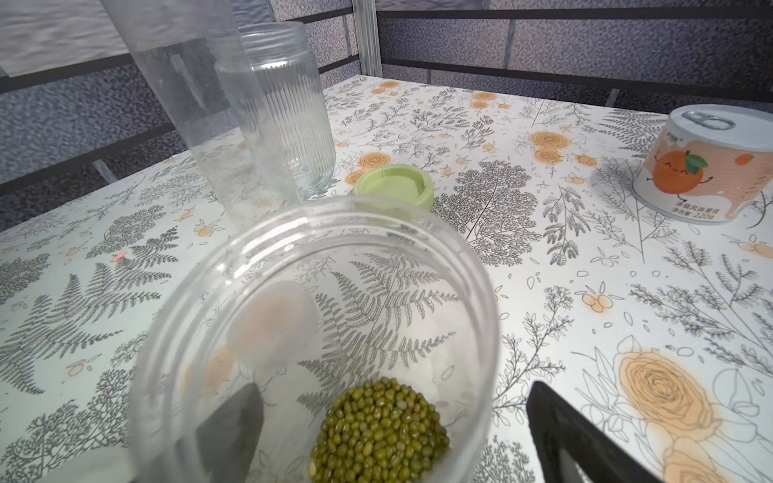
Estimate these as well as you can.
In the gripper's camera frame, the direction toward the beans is down.
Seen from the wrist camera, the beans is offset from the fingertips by 0.004 m left.
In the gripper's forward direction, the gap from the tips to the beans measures 0.012 m.
